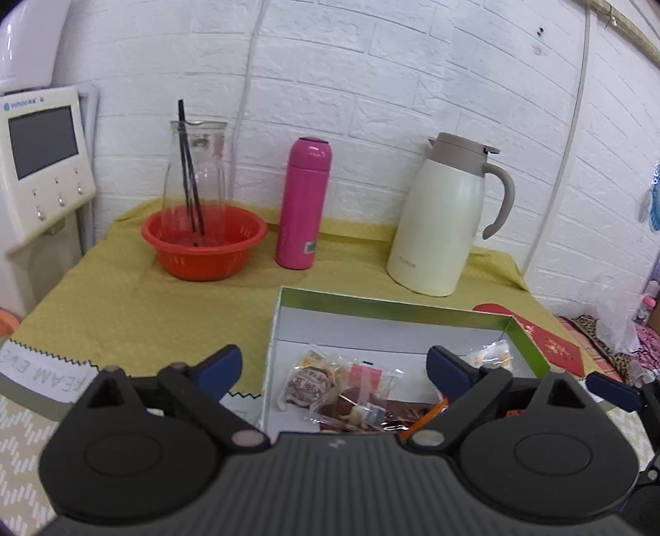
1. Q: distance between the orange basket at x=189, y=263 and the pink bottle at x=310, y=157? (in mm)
213 mm
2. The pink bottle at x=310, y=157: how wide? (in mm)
The pink bottle at x=310, y=157: about 59 mm.
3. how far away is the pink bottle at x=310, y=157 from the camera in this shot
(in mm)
Around 398 mm.
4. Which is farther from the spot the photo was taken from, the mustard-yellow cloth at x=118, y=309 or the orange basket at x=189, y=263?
The orange basket sits farther back.
